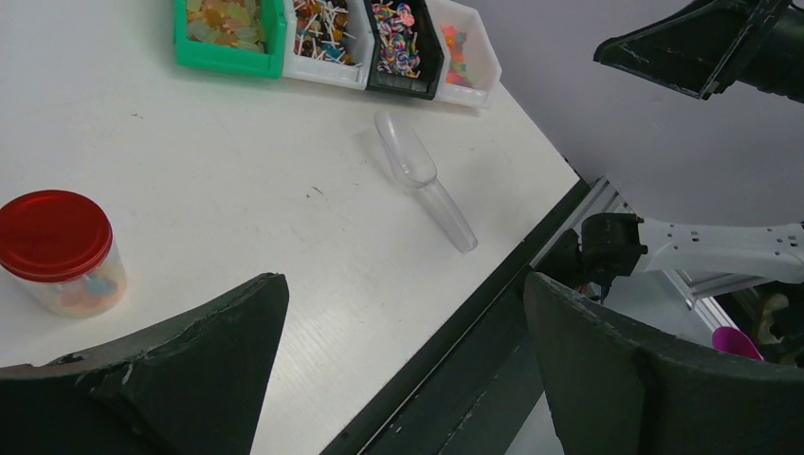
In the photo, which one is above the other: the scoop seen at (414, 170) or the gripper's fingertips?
the scoop seen at (414, 170)

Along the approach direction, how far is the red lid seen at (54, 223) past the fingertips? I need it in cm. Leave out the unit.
9.7

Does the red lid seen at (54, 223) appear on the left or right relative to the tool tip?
left

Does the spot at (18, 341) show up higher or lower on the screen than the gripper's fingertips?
lower

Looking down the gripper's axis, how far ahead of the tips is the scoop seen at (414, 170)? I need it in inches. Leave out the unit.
13.7

